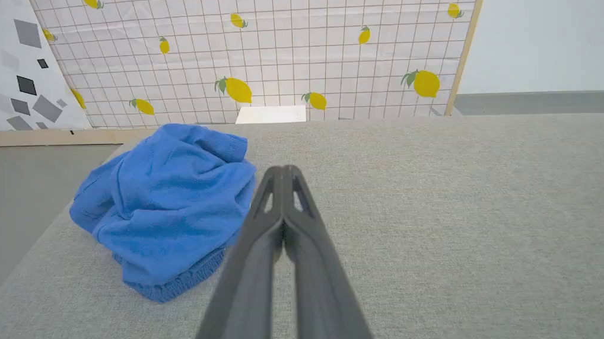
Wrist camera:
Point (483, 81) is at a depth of one hundred thirteen centimetres.
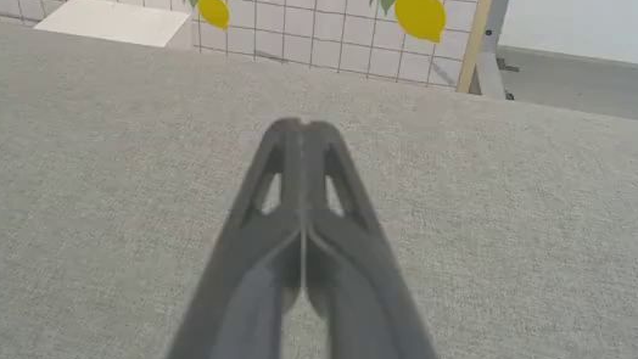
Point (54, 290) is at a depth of twenty-seven centimetres.
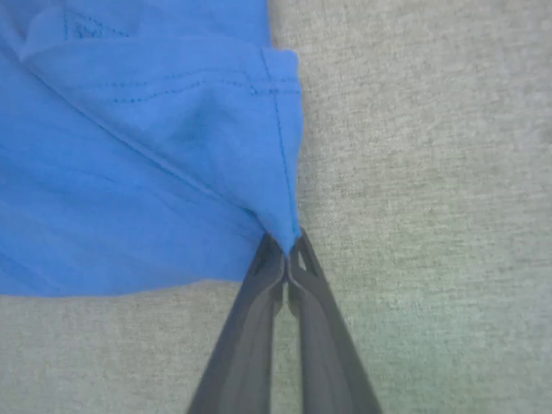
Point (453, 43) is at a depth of ten centimetres.
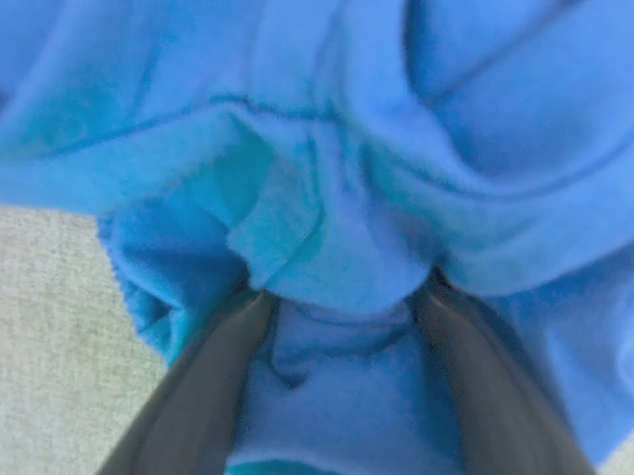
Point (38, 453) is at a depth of thirteen centimetres.
